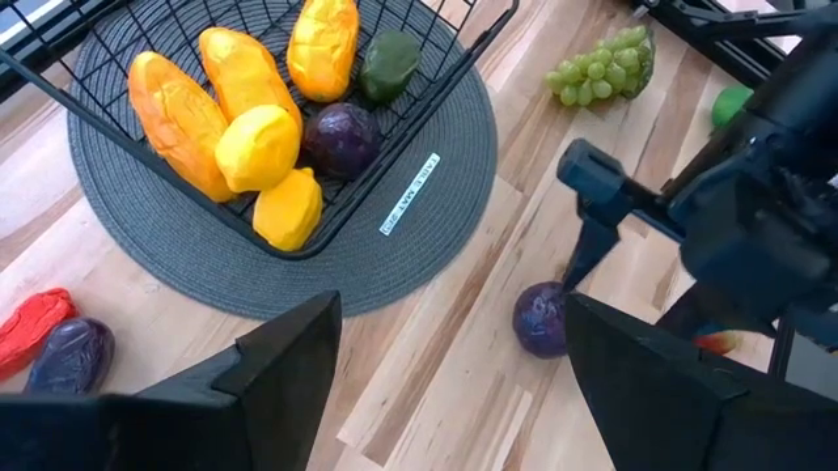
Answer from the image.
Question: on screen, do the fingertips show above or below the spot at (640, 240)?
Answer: Below.

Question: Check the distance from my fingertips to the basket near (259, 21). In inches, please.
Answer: ~16.0 inches.

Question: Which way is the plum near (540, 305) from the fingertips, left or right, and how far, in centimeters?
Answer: Right: 8.8 centimeters.

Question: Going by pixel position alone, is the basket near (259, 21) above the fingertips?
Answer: Yes.

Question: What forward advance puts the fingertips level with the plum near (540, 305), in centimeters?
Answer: ~22.0 centimeters.

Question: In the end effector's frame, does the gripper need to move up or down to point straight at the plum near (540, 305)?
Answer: Down.

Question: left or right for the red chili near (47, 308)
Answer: Left.

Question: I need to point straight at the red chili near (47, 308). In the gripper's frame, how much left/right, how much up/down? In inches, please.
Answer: Left: 10.3 inches, down: 3.3 inches.

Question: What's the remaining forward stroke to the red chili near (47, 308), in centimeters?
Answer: ~15.1 centimeters.

